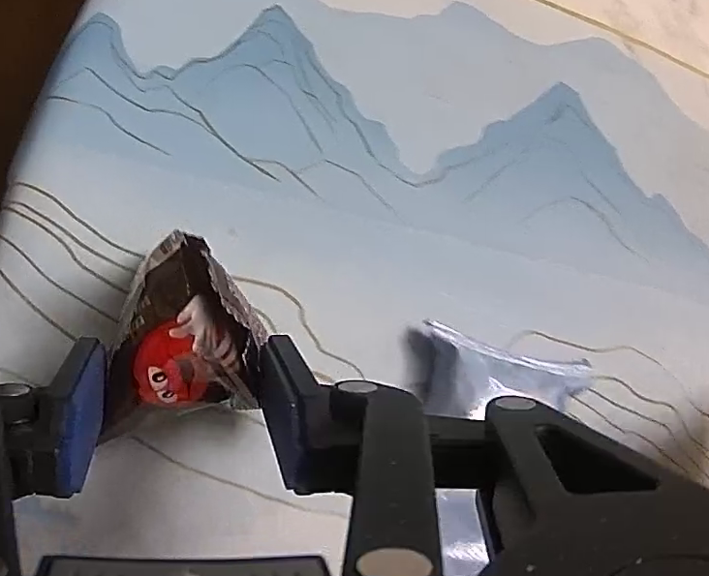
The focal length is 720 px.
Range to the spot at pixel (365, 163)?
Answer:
Maybe 9.6 inches.
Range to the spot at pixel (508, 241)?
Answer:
Maybe 10.2 inches.
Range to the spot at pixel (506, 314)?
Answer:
Maybe 9.7 inches.
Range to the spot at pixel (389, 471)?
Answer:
Maybe 3.4 inches.
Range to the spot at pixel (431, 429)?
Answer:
Maybe 4.1 inches.
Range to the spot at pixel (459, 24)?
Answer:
Maybe 11.6 inches.
